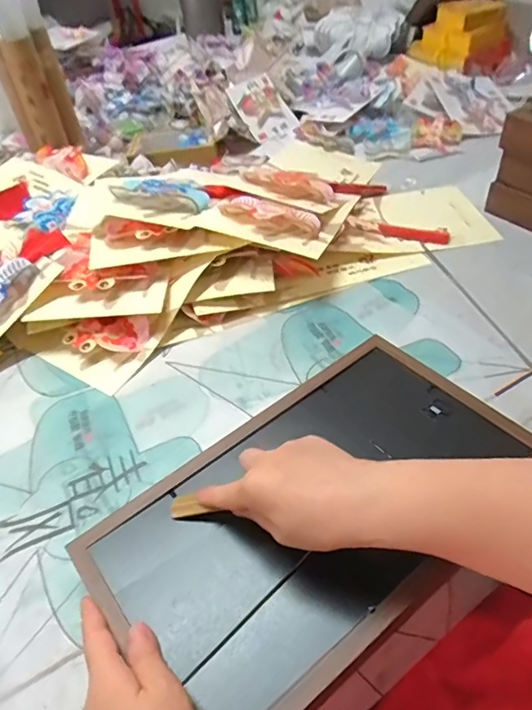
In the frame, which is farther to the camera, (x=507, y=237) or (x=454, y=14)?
(x=454, y=14)

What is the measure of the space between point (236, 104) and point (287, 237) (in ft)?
1.997

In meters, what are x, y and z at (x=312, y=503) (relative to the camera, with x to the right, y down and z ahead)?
(0.029, 0.093, 0.301)

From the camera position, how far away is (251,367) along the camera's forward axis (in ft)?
1.837

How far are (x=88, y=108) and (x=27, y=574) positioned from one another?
3.920 feet

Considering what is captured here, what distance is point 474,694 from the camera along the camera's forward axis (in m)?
0.394

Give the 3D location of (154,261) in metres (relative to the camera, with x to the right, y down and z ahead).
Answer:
(-0.143, -0.118, 0.630)

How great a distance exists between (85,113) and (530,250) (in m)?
1.082

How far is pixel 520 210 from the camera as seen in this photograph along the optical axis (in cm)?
70.7

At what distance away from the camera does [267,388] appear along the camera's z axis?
21.06 inches

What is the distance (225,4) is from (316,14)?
0.339 metres

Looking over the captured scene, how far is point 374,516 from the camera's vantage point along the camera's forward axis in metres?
0.295

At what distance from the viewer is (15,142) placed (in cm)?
115.2

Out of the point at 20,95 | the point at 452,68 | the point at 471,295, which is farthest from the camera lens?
the point at 452,68

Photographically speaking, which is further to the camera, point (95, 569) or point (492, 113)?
point (492, 113)

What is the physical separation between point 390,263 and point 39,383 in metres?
0.479

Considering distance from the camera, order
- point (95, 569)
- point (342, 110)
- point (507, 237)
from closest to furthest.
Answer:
point (95, 569) → point (507, 237) → point (342, 110)

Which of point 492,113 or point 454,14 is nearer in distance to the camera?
point 492,113

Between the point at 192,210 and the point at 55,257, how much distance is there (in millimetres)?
199

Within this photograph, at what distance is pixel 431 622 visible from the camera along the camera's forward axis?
0.372m

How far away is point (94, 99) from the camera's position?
4.094ft

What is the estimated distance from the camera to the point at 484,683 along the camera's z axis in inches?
15.56

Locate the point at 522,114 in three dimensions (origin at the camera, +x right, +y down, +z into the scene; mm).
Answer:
(324, -302, 649)
